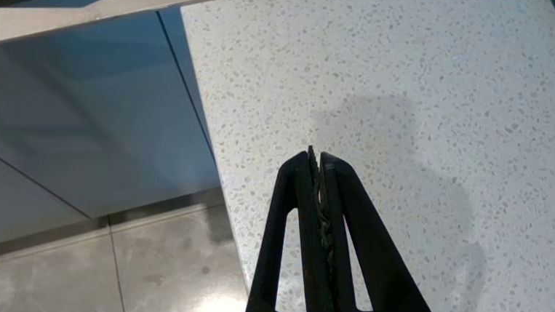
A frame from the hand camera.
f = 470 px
Query: Estimate how far from the lens the point at 38,164 is.
Result: 76.1 centimeters.
Query: Which one is closer to the lens, the point at 526,281 or the point at 37,157, in this image?
Result: The point at 526,281.
Query: how far away is the point at 224,146 from the camera in this shot
Result: 32.8 centimeters.
Query: Quick one: depth of the point at 145,286?
Result: 109.7 centimeters.
Query: Please tell me the depth of the point at 164,55 as seen from the camera.
Result: 58.3 centimeters.
Query: distance camera the point at 547,233
Result: 30.6 centimeters.
Query: Tell me the distance between the point at 37,157 and the point at 38,164.
Result: 2.2 centimeters.
